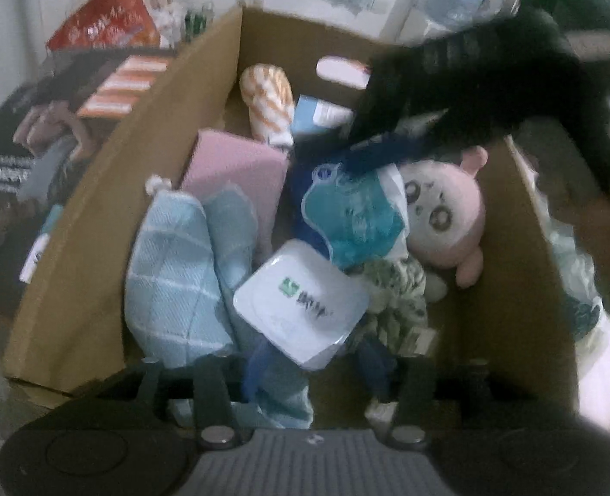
### Is the striped orange cloth near (268, 96) at less than 600 millimetres from the camera? (Y/N)
Y

### Which is the more distant of the white tissue pack near (300, 303) and the pink towel near (233, 173)?
the pink towel

### camera to the light blue checked cloth near (173, 281) distance pls
171 millimetres

### Estimate the distance from the camera to the green patterned scrunchie near (401, 290).
223 millimetres

### Find the real distance, not the image one, between the cardboard box near (108, 212) and the spot at (222, 172).
116 millimetres

### From where this photo was taken, how far away is the pink plush toy near (445, 212)?
231 millimetres

